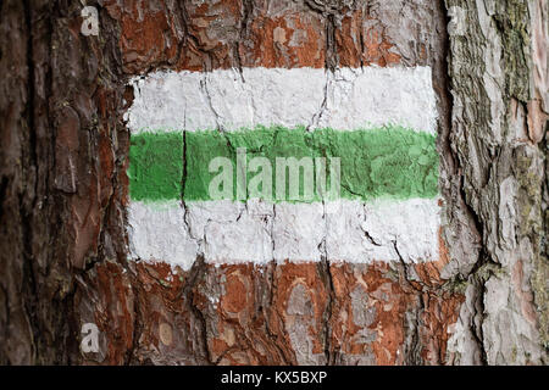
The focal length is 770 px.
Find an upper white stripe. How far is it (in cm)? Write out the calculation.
Location: (283, 99)
Edge pixels: (134, 101), (434, 96)
Size in the image = sqrt((434 - 134)**2 + (101 - 96)**2) = 300 px
Physical size ~ 14.6 cm
Depth = focal length * physical size / size in the image = 770 * 14.6 / 300 = 37.5 cm
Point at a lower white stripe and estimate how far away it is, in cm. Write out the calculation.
Location: (284, 230)
Edge pixels: (128, 230), (436, 230)
Size in the image = 436 - 128 = 308 px
Physical size ~ 15.0 cm
Depth = focal length * physical size / size in the image = 770 * 15.0 / 308 = 37.5 cm
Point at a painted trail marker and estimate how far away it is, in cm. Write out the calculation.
Location: (276, 135)
Edge pixels: (129, 170), (437, 165)
Size in the image = sqrt((437 - 129)**2 + (170 - 165)**2) = 308 px
Physical size ~ 15.0 cm
Depth = focal length * physical size / size in the image = 770 * 15.0 / 308 = 37.5 cm
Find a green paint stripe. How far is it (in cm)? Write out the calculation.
Location: (354, 148)
Edge pixels: (132, 160), (437, 160)
Size in the image = 437 - 132 = 305 px
Physical size ~ 14.9 cm
Depth = focal length * physical size / size in the image = 770 * 14.9 / 305 = 37.6 cm
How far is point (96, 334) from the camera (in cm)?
38.2
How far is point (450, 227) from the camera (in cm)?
37.7
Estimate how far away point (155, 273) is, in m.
0.376
